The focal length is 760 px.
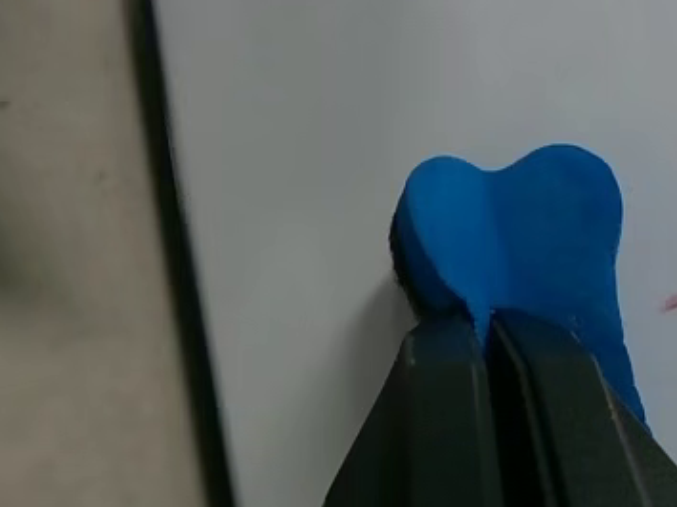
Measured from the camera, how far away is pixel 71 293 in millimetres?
150

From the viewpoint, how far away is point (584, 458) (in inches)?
2.53

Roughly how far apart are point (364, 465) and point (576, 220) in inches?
2.27

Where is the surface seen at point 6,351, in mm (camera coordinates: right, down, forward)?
(-58, 17, 136)

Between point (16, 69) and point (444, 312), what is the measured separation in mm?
114

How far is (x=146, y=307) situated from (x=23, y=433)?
0.035m

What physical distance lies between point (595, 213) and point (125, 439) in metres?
0.094

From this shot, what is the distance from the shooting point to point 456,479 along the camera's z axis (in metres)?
0.062

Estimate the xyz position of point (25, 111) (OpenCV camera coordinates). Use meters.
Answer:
(-0.065, -0.029, 0.161)

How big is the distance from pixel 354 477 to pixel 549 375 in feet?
0.069

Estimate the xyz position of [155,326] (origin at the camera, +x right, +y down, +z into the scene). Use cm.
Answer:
(-3.7, 1.5, 15.6)

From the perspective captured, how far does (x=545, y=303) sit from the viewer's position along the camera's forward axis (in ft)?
0.349

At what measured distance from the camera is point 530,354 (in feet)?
0.249

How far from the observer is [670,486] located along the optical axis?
6.4cm

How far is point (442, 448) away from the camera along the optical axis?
0.065 m

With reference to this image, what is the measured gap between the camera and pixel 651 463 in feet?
0.216

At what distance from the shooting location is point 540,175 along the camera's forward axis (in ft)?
0.369

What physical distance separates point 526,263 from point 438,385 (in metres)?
0.043
